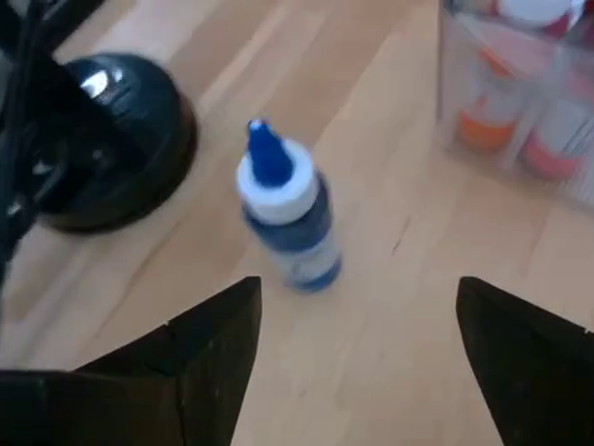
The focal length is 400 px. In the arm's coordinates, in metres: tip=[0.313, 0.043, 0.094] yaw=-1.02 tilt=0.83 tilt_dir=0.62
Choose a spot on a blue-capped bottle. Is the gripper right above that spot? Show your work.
Blue-capped bottle: pixel (282, 186)
Spot straight below the gripper: (352, 361)
Gap right in the image ≈ -0.022 m
Gap up in the image ≈ 0.041 m
Image right, in the arm's axes = (cos(yaw), sin(yaw)) = (cos(-1.02), sin(-1.02)) = (0.523, -0.852)
Image up, in the arm's axes = (-sin(yaw), cos(yaw)) = (0.852, 0.523)
Move = gap right × image right + gap up × image up = -0.022 × (0.523, -0.852) + 0.041 × (0.852, 0.523) = (0.023, 0.040) m
New position = tip + move = (0.313, 0.043) + (0.023, 0.040) = (0.336, 0.083) m
Distance to move = √(0.023² + 0.040²) = 0.046 m
Lined up (within 0.02 m)? 0.046 ≥ 0.02, so no
